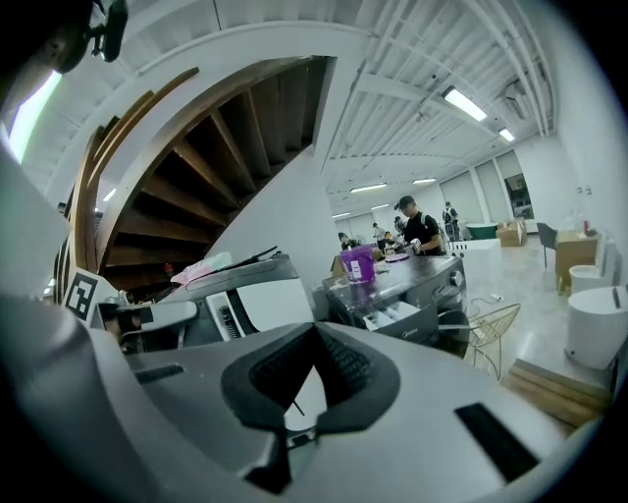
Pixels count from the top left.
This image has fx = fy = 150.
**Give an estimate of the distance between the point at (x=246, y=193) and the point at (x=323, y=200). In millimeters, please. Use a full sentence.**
The real-world distance between the point at (x=246, y=193) and the point at (x=323, y=200) is approximately 978 mm.

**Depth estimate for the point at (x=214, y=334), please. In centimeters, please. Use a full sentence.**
Looking through the camera, the point at (x=214, y=334) is about 41.1 cm away.

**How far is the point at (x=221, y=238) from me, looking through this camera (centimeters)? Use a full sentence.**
The point at (x=221, y=238) appears at a camera distance of 161.1 cm.

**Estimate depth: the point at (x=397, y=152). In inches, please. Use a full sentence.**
The distance from the camera to the point at (x=397, y=152) is 103.1 in.

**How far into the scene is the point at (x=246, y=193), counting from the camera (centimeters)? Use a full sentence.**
From the viewpoint of this photo, the point at (x=246, y=193) is 164.7 cm away.

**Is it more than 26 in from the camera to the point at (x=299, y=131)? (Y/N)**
Y.

